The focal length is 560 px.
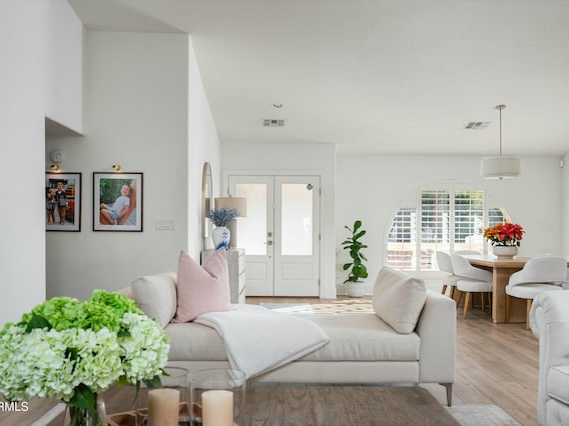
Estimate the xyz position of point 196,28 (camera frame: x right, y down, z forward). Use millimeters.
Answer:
(-818, -1724, 5236)

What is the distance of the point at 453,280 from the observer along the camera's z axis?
23.9 ft

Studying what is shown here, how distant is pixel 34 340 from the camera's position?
1212 mm

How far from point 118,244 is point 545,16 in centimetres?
435

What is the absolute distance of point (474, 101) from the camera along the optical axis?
7113 mm

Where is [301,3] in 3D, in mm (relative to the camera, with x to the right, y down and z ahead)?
(139, -1774, 4756)

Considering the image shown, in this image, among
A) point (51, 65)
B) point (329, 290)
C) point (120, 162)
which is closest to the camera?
point (51, 65)

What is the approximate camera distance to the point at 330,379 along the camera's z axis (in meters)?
3.40

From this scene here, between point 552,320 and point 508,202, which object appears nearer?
point 552,320

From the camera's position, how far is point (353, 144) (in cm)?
905

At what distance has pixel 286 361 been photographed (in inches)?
131

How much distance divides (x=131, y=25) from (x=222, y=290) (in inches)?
112

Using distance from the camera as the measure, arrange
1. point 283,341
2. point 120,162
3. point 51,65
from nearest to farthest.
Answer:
point 283,341 < point 51,65 < point 120,162

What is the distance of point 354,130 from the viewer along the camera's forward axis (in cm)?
837

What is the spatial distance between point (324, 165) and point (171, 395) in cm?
767

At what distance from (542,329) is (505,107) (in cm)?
511

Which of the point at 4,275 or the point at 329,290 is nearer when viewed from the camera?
the point at 4,275

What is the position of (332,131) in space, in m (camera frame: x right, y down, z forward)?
(0.71, -1.22, 8.42)

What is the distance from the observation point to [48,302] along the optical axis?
4.33 ft

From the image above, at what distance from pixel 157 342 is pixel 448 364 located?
2482 millimetres

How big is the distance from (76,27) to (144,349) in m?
4.50

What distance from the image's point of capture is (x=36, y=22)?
4.29 m

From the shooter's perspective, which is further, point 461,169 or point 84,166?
point 461,169
